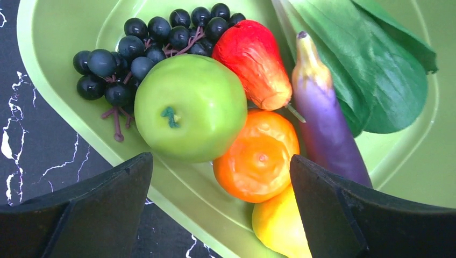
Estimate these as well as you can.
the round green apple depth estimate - 13 centimeters
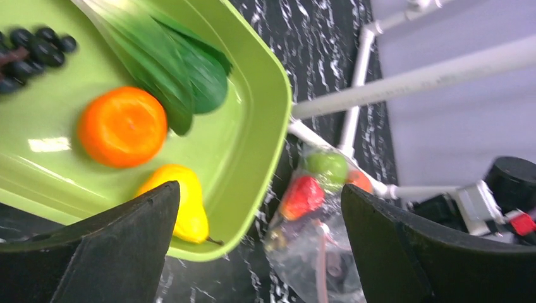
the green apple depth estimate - 45 centimeters
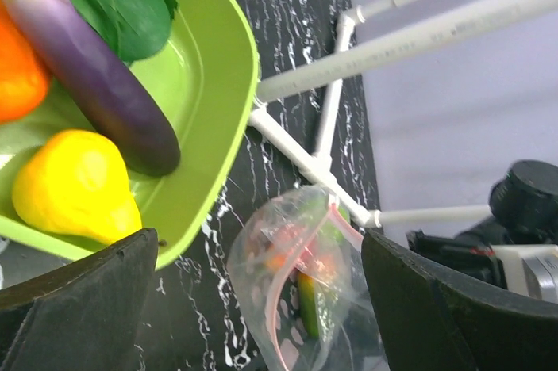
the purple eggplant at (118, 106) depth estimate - 24 centimeters
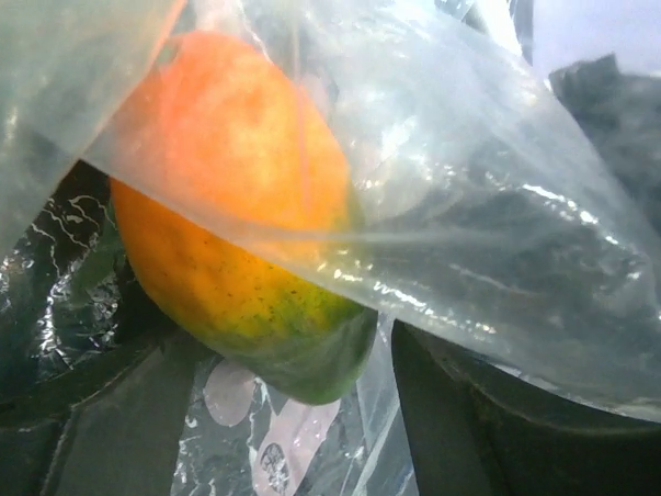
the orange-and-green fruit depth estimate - 10 centimeters
